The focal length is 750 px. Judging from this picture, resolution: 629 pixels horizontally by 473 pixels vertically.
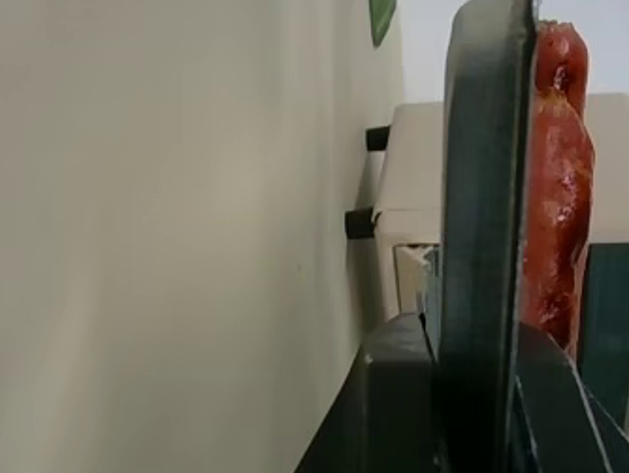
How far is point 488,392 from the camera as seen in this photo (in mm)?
62

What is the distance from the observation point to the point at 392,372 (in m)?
0.070

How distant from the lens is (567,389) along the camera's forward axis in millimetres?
67

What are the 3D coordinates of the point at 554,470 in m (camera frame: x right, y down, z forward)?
(0.020, 0.019, 0.058)

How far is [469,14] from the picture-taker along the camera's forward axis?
0.222 ft

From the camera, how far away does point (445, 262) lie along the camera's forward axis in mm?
65

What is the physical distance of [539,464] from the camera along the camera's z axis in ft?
0.193

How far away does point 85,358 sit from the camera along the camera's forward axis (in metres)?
0.118

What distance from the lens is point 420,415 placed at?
2.51 inches

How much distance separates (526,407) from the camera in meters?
0.064

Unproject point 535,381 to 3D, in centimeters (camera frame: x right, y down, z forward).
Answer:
(2.1, 1.4, 6.8)
